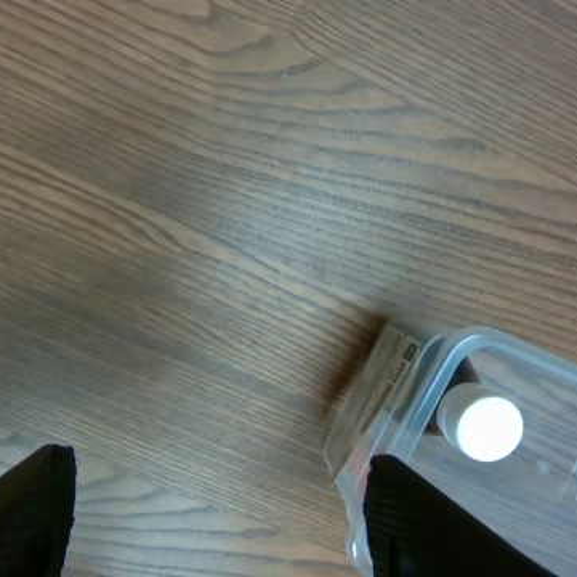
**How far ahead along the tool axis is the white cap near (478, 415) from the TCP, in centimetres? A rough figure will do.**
10

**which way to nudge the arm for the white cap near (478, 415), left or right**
right

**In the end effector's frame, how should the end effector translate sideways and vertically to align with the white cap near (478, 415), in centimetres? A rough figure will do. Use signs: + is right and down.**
11, 7

